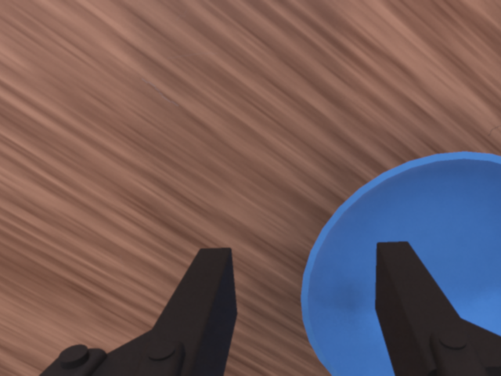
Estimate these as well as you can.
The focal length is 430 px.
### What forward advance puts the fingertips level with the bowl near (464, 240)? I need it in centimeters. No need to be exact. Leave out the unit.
9

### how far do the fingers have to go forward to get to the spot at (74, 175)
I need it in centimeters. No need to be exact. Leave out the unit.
9

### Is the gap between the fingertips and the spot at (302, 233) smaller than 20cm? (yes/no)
yes

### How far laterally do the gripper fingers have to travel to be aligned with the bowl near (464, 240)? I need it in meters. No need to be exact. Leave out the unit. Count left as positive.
-0.08

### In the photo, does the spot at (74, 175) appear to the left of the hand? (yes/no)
yes

